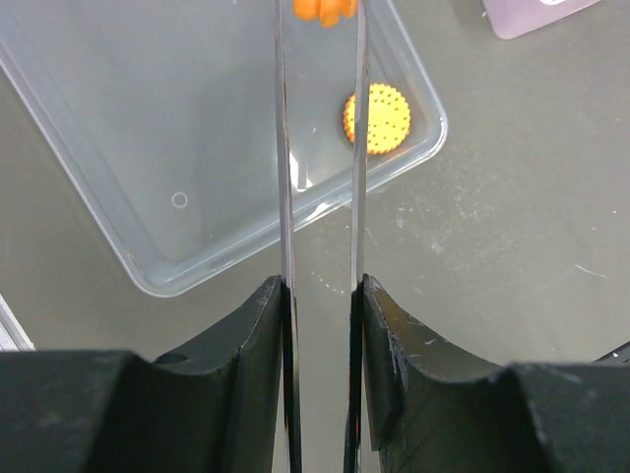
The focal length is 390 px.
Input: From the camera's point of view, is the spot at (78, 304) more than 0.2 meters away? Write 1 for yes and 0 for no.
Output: 1
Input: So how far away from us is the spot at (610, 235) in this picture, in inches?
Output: About 11.9 inches from the camera.
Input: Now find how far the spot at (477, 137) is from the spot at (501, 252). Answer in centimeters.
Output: Around 9.0 centimeters.
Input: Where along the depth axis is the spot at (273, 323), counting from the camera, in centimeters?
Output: Depth: 11.5 centimeters.
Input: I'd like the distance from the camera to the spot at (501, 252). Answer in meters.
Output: Maybe 0.296 meters.
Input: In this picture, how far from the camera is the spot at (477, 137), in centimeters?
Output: I'd estimate 28.8 centimeters.
